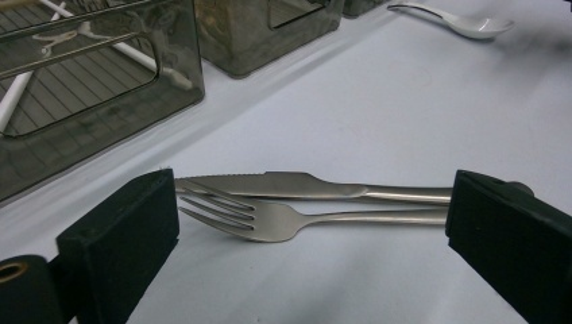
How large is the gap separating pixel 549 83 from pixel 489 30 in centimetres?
8.5

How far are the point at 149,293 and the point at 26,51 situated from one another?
0.119m

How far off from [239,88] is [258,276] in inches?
5.90

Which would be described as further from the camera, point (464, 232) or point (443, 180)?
point (443, 180)

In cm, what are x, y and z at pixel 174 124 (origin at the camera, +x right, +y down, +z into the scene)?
(-7.7, -2.6, 20.3)

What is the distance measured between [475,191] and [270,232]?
10.1cm

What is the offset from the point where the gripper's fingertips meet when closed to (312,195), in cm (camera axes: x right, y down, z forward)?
(0.6, 1.2, 5.7)

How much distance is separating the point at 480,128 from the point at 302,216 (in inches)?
6.44

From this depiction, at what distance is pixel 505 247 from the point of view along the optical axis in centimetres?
6.8

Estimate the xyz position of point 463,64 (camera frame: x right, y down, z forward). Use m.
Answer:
(0.175, -0.097, 0.287)

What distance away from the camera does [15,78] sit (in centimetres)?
21.3

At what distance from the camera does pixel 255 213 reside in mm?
158

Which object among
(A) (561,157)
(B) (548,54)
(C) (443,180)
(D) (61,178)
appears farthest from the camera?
(B) (548,54)

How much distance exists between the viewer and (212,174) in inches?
6.99

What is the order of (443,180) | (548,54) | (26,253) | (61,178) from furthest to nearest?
1. (548,54)
2. (443,180)
3. (61,178)
4. (26,253)

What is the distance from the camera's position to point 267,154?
0.192 m

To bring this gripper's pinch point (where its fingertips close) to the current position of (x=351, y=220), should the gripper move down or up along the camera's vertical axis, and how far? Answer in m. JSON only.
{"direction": "down", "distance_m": 0.025}

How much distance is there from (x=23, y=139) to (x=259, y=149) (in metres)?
0.123

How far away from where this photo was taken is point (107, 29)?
0.145 metres

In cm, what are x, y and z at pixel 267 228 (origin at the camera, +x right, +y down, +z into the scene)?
(-1.0, 3.5, 15.5)

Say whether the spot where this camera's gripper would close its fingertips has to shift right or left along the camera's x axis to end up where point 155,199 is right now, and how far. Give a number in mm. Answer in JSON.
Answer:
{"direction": "left", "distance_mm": 45}

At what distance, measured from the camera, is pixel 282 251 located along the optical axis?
5.87 inches

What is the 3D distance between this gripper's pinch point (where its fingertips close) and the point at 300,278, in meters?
0.056

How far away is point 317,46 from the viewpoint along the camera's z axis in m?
0.287

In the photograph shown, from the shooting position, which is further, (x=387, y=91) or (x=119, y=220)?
(x=387, y=91)

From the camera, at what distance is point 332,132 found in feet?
0.687

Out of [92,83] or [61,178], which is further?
[92,83]
